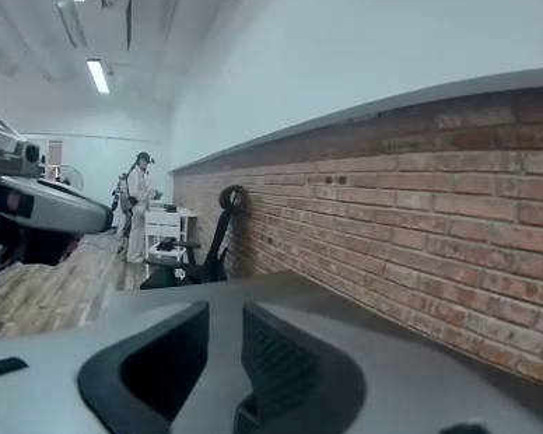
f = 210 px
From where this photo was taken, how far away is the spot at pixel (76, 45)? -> Approximately 1.4 meters
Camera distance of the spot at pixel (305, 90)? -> Approximately 0.8 meters
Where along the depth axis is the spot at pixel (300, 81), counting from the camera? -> Approximately 0.8 meters
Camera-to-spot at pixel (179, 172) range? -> Approximately 3.7 meters
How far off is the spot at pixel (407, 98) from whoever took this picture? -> Approximately 0.5 meters
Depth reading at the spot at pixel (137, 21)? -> Approximately 1.6 meters
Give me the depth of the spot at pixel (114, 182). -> Approximately 3.7 meters
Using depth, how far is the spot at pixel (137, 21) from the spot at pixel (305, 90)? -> Approximately 2.7 meters
